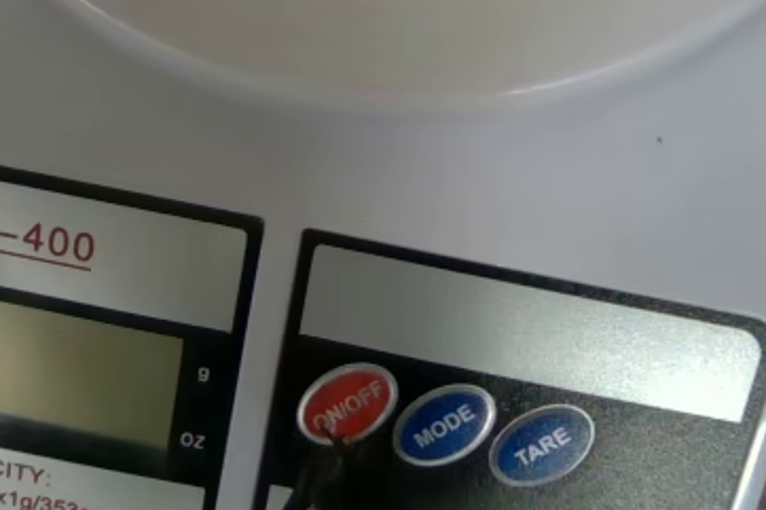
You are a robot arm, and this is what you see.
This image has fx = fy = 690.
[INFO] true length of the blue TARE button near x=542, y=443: 0.6 in
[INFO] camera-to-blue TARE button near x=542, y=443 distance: 3.9 in
